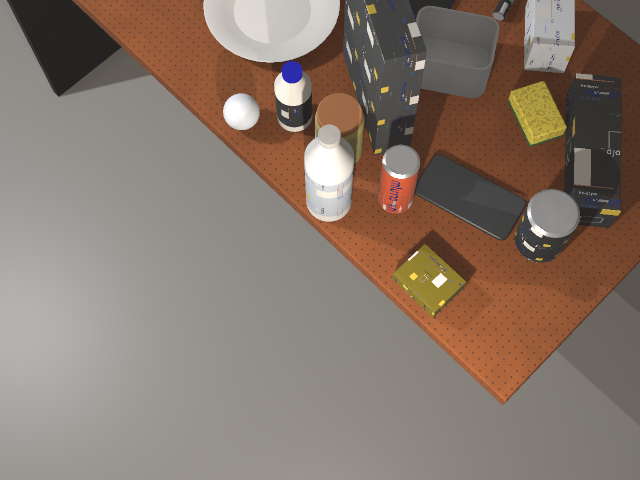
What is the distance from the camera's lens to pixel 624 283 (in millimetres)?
2217

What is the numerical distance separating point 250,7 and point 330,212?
1.329ft

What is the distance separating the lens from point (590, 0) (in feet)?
8.175

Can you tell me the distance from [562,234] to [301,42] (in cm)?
53.3

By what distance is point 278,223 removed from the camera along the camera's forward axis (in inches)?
89.58

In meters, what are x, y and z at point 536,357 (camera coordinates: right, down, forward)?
(0.311, 0.169, 1.417)

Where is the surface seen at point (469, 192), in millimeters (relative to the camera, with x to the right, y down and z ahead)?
(228, -72, 1503)

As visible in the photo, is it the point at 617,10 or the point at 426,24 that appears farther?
the point at 617,10

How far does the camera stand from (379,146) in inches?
59.41

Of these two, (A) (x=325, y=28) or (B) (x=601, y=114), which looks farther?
(A) (x=325, y=28)

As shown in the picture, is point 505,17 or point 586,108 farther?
point 505,17

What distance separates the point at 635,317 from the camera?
218.8 cm

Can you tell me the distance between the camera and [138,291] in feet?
7.274

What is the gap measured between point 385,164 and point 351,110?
4.09 inches

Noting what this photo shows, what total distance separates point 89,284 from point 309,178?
0.998 m

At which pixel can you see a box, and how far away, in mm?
(549,35), 1522 mm

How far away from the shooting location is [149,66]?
159.8 cm

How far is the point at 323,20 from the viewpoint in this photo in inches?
63.39
